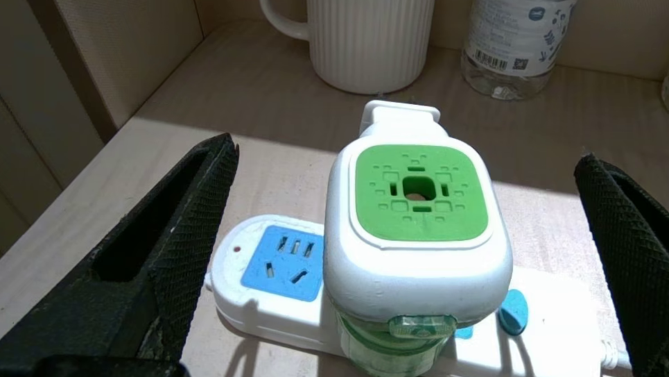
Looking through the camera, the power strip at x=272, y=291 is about 18.0 cm away.
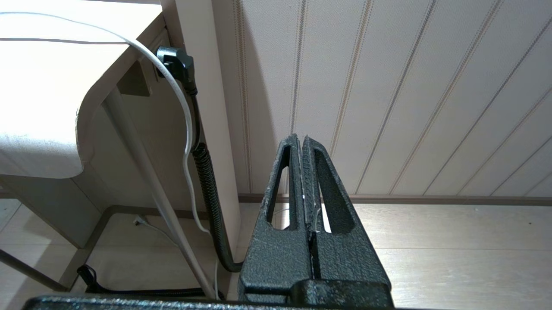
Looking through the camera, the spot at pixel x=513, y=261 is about 92.4 cm away.
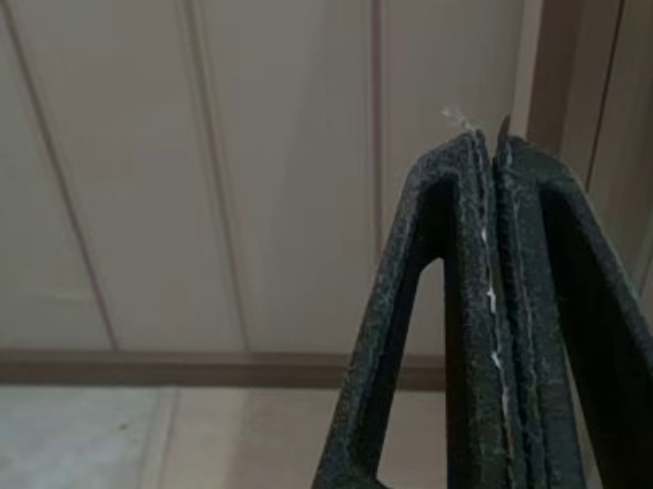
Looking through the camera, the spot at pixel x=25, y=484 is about 91.0 cm away.
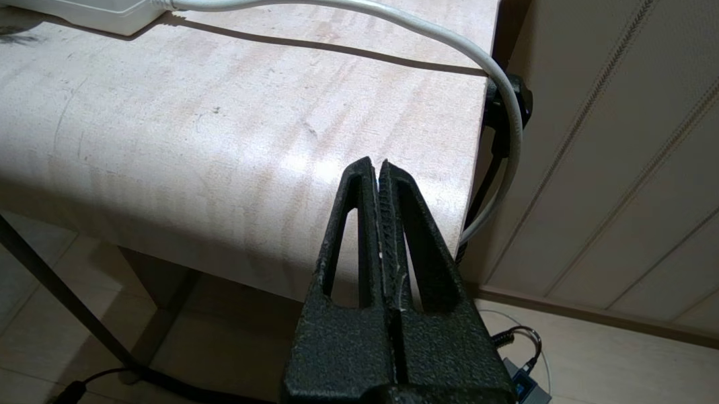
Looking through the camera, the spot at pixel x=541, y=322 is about 99.0 cm away.
